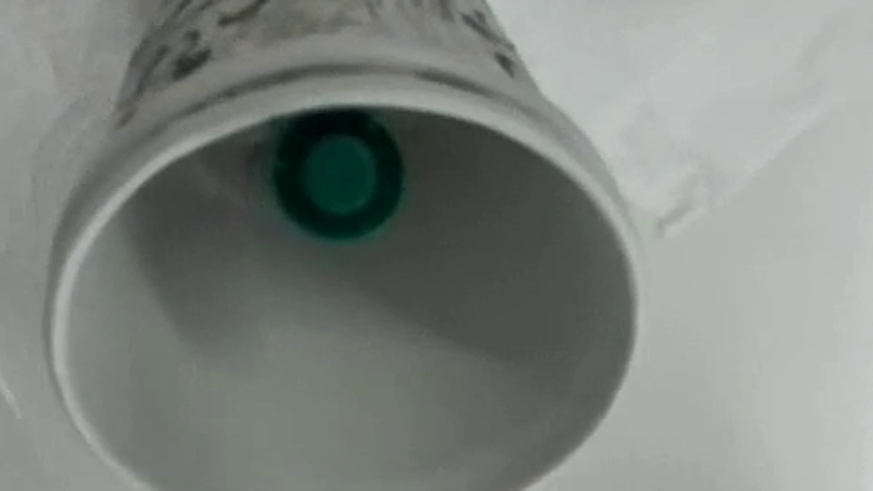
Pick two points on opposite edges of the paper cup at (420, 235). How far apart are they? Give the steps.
True size ≈ 7.9 cm
Edge pixels: (118, 129), (635, 311)
Size in pixels = √((635 − 118)² + (311 − 129)²) = 548 px
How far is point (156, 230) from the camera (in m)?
0.23
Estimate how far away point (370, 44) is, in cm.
17.5
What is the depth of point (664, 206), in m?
0.34
